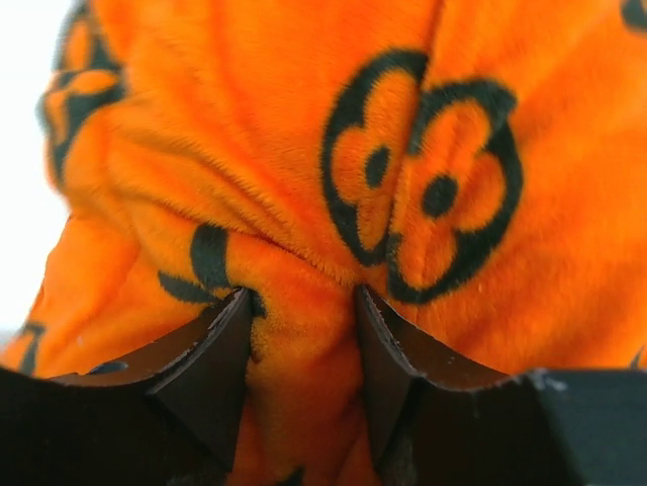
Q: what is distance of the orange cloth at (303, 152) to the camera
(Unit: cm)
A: That's 14.2 centimetres.
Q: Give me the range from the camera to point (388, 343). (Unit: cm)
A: About 9.0 centimetres.
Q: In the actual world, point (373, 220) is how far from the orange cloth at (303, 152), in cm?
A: Close to 3.5 centimetres.
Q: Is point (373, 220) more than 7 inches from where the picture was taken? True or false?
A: False.
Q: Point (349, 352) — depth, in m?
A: Somewhere near 0.139 metres.
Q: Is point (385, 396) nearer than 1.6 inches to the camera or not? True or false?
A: False.
